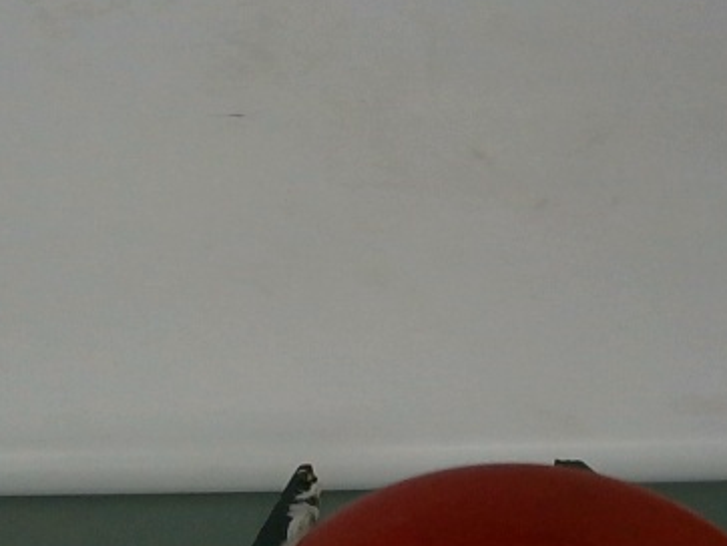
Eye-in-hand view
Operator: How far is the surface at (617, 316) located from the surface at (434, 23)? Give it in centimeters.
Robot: 15.8
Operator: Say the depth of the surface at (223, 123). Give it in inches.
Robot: 12.8
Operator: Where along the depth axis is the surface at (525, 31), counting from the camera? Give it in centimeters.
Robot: 36.2
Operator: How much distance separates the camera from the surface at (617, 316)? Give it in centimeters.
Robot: 28.5
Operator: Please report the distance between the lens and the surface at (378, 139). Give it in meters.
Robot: 0.324
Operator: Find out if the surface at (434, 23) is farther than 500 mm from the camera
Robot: nope
